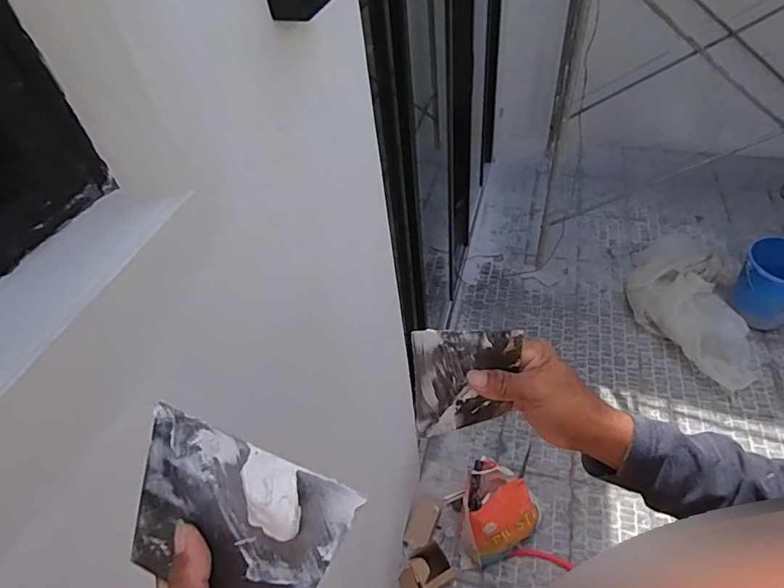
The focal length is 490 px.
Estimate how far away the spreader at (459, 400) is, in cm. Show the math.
Edges: (411, 342), (523, 342)
Actual size ≈ 10.0 cm
Size in the image = 523 - 411 = 112 px
Depth = focal length * actual size / size in the image = 490 * 10.0 / 112 = 43.8 cm
